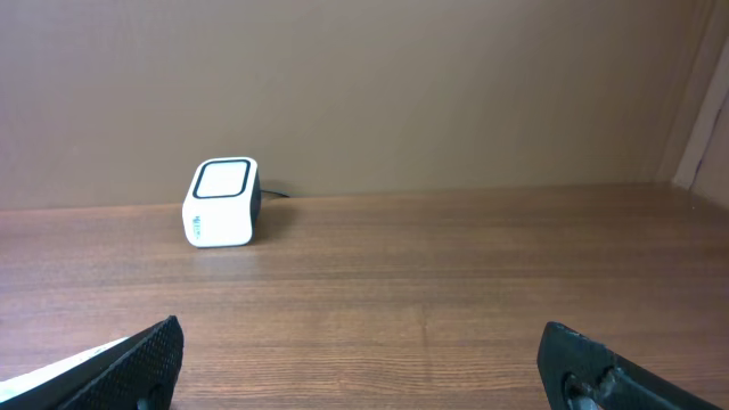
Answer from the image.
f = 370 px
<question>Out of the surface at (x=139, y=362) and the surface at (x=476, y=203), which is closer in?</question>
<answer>The surface at (x=139, y=362).</answer>
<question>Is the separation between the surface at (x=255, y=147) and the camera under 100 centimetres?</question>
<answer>Yes.</answer>
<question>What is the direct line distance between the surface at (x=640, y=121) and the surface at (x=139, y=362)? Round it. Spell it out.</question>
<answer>Seventy-three centimetres.</answer>
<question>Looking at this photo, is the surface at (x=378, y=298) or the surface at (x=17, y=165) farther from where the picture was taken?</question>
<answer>The surface at (x=17, y=165).</answer>
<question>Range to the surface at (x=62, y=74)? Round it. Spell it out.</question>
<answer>Fifty-five centimetres.</answer>
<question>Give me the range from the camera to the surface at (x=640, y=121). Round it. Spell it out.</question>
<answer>Fifty-nine centimetres.</answer>
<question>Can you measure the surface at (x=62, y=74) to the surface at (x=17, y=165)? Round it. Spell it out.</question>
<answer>Nineteen centimetres.</answer>
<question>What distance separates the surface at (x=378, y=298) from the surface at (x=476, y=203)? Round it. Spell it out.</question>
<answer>Twenty-eight centimetres.</answer>
